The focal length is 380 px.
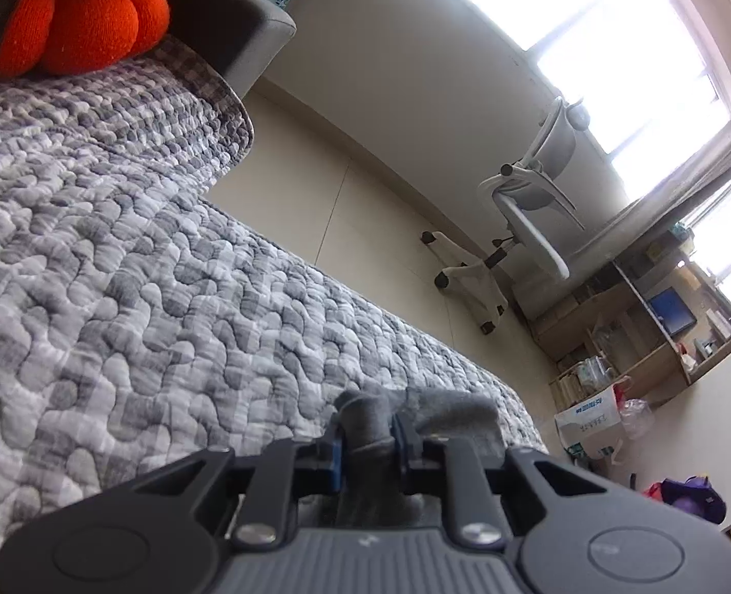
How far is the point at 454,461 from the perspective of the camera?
0.084 meters

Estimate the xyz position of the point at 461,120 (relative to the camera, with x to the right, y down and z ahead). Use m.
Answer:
(0.502, -0.950, 1.854)

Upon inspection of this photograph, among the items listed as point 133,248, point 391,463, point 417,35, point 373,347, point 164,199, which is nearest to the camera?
point 391,463

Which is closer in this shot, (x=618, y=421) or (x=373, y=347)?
(x=373, y=347)

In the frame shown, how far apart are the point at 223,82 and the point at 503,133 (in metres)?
1.802

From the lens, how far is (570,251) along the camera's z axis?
2.112 meters

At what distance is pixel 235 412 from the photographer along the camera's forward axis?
175 mm

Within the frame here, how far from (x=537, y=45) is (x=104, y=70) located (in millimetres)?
2057

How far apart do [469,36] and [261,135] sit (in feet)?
3.844

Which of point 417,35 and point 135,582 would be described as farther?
point 417,35

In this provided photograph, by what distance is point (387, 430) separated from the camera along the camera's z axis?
0.123 meters

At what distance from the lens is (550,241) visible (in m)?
2.110

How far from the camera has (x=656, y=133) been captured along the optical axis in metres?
1.702

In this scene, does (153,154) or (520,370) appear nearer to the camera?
(153,154)

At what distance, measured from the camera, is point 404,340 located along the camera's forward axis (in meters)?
0.332

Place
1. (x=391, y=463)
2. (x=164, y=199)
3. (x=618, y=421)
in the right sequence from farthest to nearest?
(x=618, y=421) > (x=164, y=199) > (x=391, y=463)

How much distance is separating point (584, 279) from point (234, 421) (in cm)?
230.2

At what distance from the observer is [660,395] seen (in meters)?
1.507

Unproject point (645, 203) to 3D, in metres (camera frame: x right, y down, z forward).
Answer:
(1.635, -0.596, 1.777)

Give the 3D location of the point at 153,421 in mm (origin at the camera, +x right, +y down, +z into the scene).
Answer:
(-93, 52, 143)

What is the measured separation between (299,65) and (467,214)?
125.4 centimetres

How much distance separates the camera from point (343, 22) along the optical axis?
1.576m

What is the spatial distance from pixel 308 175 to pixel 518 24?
4.585 feet
